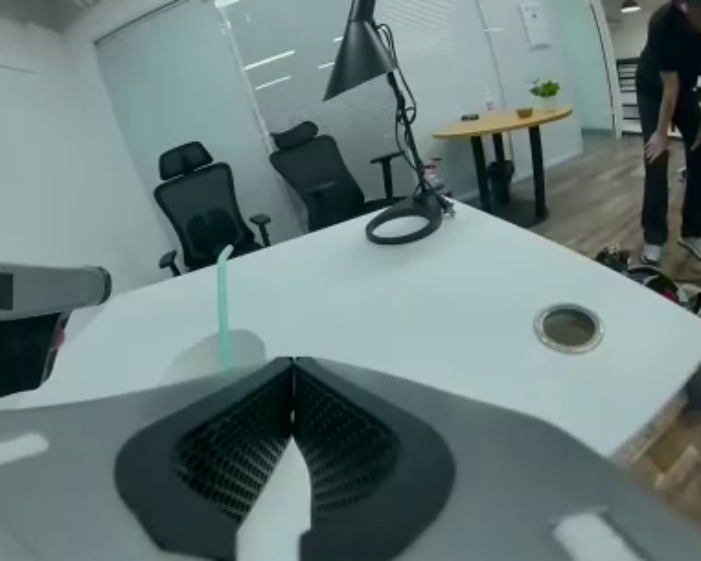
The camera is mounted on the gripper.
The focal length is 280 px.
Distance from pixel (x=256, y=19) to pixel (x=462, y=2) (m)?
Somewhere around 1.600 meters.

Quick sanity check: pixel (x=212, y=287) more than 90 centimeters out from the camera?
no

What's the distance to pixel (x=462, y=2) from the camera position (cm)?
I'd estimate 148.1 centimeters.

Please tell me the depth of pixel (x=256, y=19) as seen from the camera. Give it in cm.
Estimated at 133.2 centimeters.

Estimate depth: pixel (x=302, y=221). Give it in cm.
212.5 centimeters, roughly.

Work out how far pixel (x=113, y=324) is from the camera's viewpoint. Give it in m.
0.458 meters from the camera.

